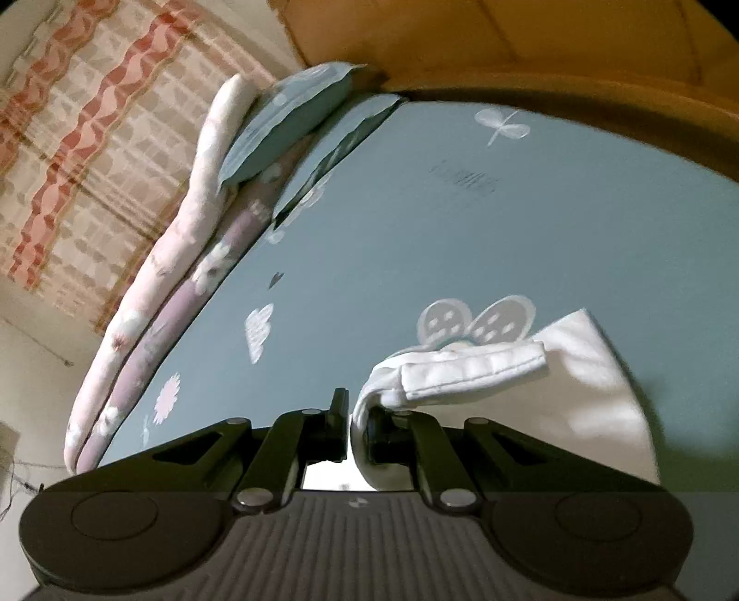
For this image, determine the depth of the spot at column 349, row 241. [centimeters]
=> 51 centimeters
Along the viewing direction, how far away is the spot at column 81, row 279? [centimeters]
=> 193 centimeters
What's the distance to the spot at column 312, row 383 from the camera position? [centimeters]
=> 39 centimeters
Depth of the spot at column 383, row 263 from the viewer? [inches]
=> 17 inches
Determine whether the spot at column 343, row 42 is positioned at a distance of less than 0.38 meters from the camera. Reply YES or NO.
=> NO
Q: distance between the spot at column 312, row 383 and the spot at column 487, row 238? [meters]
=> 0.25 meters
